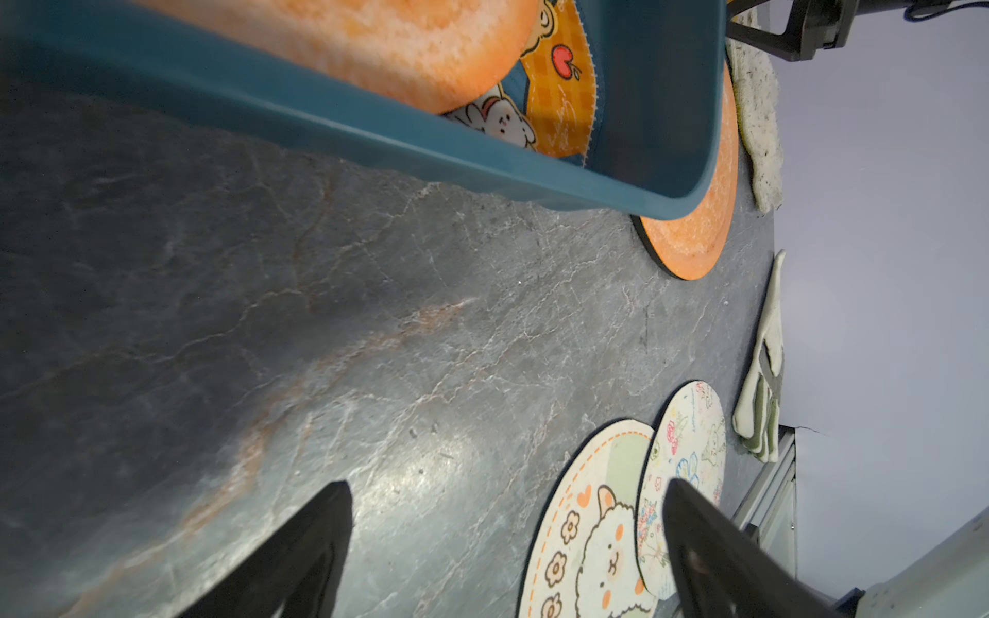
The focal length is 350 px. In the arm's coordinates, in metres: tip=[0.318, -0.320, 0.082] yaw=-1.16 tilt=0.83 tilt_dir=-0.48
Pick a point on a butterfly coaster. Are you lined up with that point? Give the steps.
Butterfly coaster: pixel (691, 428)
Spot straight below the gripper: (398, 438)
Offset right in the picture ≈ 0.272 m
Offset up in the picture ≈ -0.051 m, ignoring height (the point only appears above the landing spot because of the viewpoint)
Picture right, in the arm's axes = (cos(yaw), sin(yaw)) = (cos(-1.16), sin(-1.16)) = (0.399, -0.917)
Picture up, in the arm's axes = (-sin(yaw), cos(yaw)) = (0.917, 0.399)
Move = offset right * picture right + offset up * picture up = 0.272 * (0.399, -0.917) + (-0.051) * (0.917, 0.399) = (0.062, -0.270) m
New position = tip + move = (0.318, -0.320) + (0.062, -0.270) = (0.380, -0.590) m
Length of the move = sqrt(0.062^2 + (-0.270)^2) = 0.277 m
Lined up (within 0.02 m)? 0.277 >= 0.02, so no
